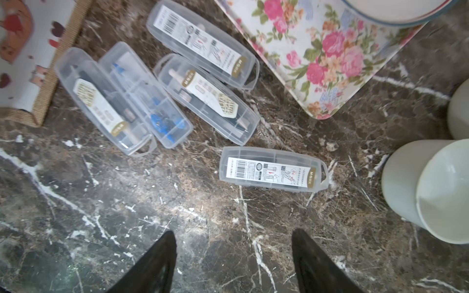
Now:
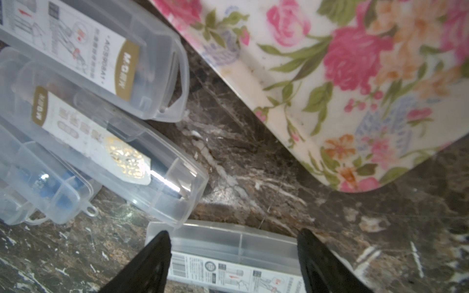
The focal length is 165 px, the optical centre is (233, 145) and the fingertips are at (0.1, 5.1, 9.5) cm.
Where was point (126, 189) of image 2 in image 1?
[219, 122]
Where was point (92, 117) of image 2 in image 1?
[214, 84]
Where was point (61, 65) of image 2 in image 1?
[209, 62]
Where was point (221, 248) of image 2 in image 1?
[265, 156]
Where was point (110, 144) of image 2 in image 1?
[219, 97]
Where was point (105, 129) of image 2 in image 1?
[219, 90]
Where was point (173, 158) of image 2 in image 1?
[246, 107]
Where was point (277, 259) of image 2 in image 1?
[292, 161]
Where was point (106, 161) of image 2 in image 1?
[215, 105]
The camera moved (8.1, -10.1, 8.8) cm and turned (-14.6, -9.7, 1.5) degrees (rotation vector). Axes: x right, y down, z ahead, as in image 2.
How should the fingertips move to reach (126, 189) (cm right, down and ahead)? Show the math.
In image 1: (219, 122)
Lens distortion: small
With the camera's turn undone = (219, 122) rotated by (14.6, 9.7, -1.5) degrees = (246, 76)
Shift in x = 246 - 126 = 120 px
Pixels from centre = 246 - 233 = 13 px
Depth = (focal length * move right - pixels from centre * move ahead) / shift = (165 * 8.1 - 13 * 8.8) / 120 = (1336.5 - 114.4) / 120 = 1222.1 / 120 = 10.2 cm
Right of the camera ≈ -6.7 cm
Down from the camera ≈ 2.5 cm
From the fingertips = (right, down, depth) - fingertips = (-6.7, 2.5, 10.2) - (0.1, 5.1, 9.5) = (-6.8, -2.6, 0.7) cm
If I closed now, would that point be between the fingertips? no
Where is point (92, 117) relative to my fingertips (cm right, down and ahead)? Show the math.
In image 1: (214, 84)
Lens distortion: small
With the camera's turn undone = (214, 84) rotated by (14.6, 9.7, -1.5) degrees = (239, 31)
Shift in x = 239 - 92 = 147 px
Pixels from centre = 239 - 233 = 6 px
Depth = (focal length * move right - pixels from centre * move ahead) / shift = (165 * 8.1 - 6 * 8.8) / 147 = (1336.5 - 52.8) / 147 = 1283.7 / 147 = 8.7 cm
Right of the camera = (x - centre x) * depth / focal length = (92 - 233) * 8.7 / 165 = -7.4 cm
Down from the camera = (y - centre y) * depth / focal length = (117 - 145) * 8.7 / 165 = -1.5 cm
From the fingertips = (right, down, depth) - fingertips = (-7.4, -1.5, 8.7) - (0.1, 5.1, 9.5) = (-7.5, -6.6, -0.8) cm
If I closed now, would that point be between the fingertips? no
